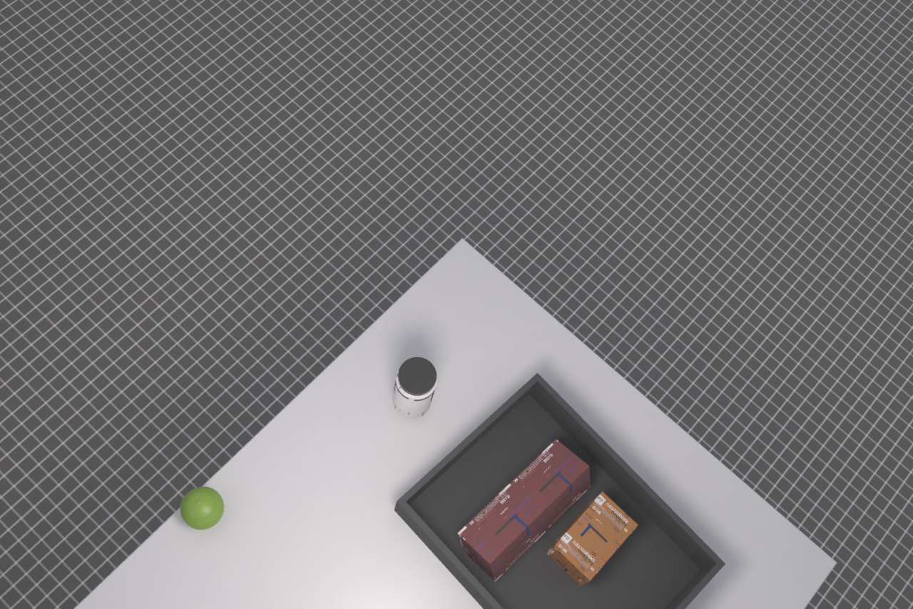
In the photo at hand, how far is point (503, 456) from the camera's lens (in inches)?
60.37

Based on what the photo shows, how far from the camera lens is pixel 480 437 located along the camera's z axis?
151.8 centimetres

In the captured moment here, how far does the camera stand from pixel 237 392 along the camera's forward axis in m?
2.293

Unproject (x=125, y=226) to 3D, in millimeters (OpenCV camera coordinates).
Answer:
(-836, -197, 2423)

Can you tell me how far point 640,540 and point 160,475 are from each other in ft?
3.911

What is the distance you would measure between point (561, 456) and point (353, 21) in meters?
1.703

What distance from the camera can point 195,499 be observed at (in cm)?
140.3

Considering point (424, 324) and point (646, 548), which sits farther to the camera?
point (424, 324)

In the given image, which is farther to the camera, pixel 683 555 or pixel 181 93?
pixel 181 93

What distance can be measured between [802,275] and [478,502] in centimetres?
145.4

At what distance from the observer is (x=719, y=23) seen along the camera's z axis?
113.23 inches

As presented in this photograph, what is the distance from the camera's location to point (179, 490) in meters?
2.193

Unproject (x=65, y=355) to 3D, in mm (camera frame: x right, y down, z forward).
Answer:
(-928, 121, 2282)

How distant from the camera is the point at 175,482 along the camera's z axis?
219.9cm

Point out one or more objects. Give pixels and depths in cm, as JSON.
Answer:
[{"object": "jar", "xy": [414, 387], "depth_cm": 141.9}]

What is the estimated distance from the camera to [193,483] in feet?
7.226

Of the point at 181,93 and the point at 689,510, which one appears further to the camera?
the point at 181,93

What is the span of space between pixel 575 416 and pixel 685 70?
1629 mm
